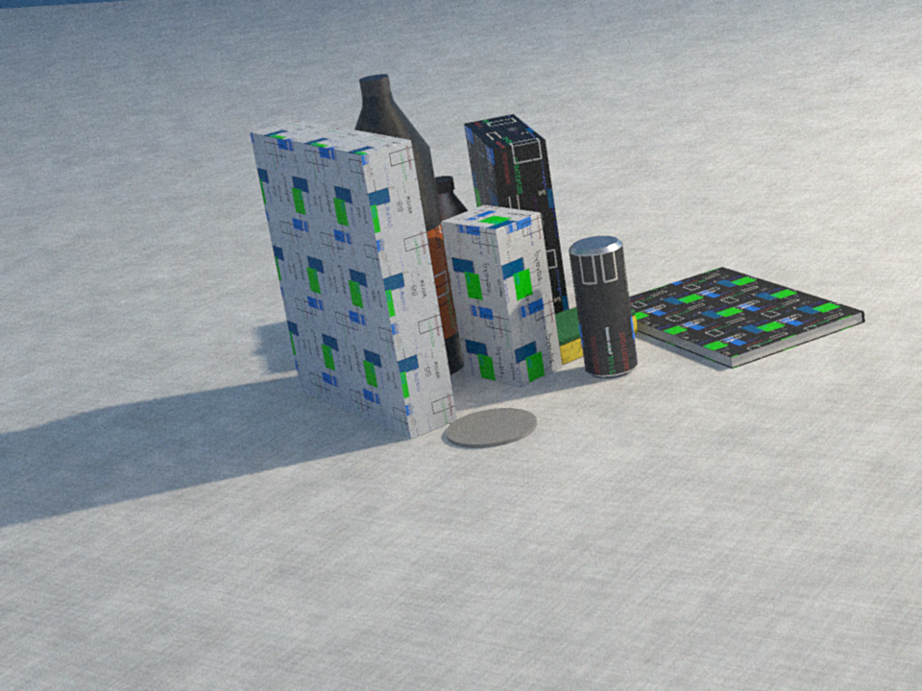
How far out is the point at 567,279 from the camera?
205.8 cm

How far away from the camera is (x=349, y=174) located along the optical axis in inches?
63.01

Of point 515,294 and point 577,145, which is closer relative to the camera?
point 515,294

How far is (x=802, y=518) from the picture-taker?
1.379 metres

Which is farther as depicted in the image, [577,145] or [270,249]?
[577,145]

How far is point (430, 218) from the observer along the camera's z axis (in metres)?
1.762

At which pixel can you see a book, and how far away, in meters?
[737,316], 1.810 meters

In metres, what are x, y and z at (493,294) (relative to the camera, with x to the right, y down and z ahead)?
(0.032, -0.051, 1.729)

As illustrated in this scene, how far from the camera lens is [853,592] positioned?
4.120 ft

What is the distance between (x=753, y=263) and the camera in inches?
79.08

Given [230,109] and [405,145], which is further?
[230,109]

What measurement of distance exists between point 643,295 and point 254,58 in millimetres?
2257

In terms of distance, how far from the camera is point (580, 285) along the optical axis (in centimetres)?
170.6

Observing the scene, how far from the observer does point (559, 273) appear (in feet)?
6.194

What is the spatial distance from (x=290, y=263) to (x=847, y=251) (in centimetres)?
65.4

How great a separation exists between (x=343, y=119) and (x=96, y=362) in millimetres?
1225

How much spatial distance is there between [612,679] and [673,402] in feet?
1.623

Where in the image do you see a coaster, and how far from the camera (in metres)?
(491, 428), 1.646 metres

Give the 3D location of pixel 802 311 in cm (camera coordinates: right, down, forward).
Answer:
(34.9, -3.5, 179.3)
